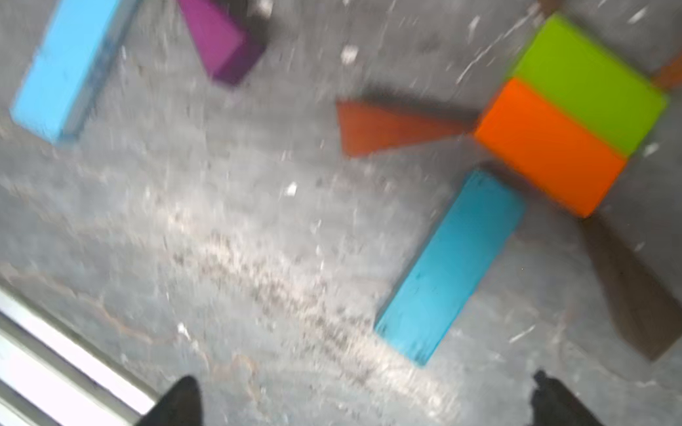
[INFO] viewer distance to the surface at [227, 60]: 0.200 metres
[INFO] range to the surface at [641, 171]: 0.205 metres
[INFO] the surface at [674, 160] → the surface at [355, 387] length: 0.191 metres
